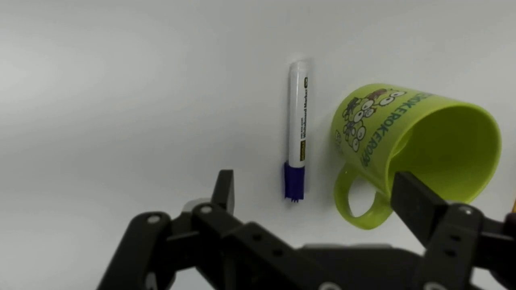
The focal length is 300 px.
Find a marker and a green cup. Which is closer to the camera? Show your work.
Marker: at (298, 125), depth ≈ 26.4 cm
Green cup: at (407, 121), depth ≈ 19.4 cm
Compare the depths: 19.4 < 26.4
Closer: green cup
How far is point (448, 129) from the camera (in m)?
0.24
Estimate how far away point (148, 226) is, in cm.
10.3
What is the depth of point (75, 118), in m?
0.25
